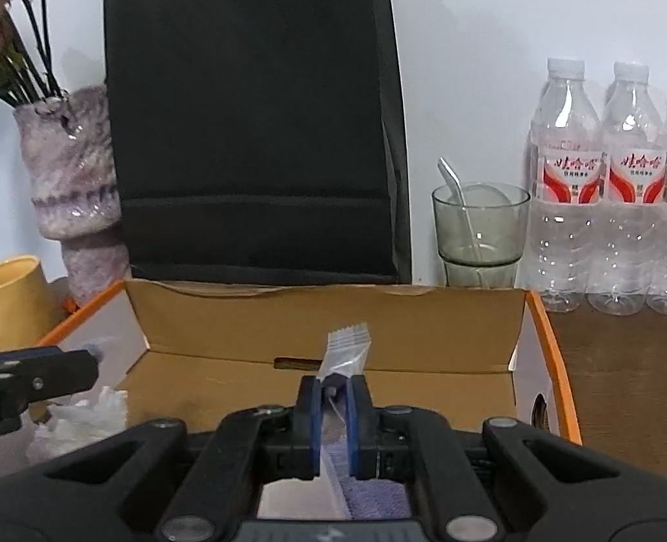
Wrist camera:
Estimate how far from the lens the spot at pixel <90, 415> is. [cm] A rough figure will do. 26 centimeters.
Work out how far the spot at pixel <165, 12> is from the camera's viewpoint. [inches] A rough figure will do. 14 inches.
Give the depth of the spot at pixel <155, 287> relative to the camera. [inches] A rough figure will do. 15 inches.
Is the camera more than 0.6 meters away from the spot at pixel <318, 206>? No.
